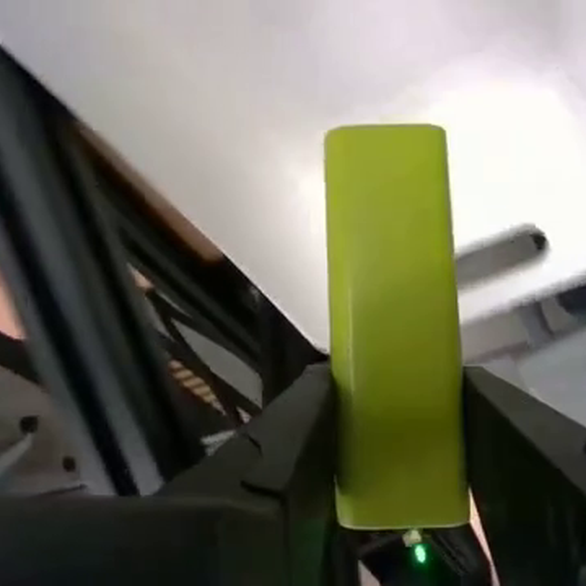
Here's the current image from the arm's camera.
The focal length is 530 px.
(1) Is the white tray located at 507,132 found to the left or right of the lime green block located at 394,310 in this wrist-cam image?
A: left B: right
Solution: B
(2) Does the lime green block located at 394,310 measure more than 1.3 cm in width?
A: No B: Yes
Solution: B
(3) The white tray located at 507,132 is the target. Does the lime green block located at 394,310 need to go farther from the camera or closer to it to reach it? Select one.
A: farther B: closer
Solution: A
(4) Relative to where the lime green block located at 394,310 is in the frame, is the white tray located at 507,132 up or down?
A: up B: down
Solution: A
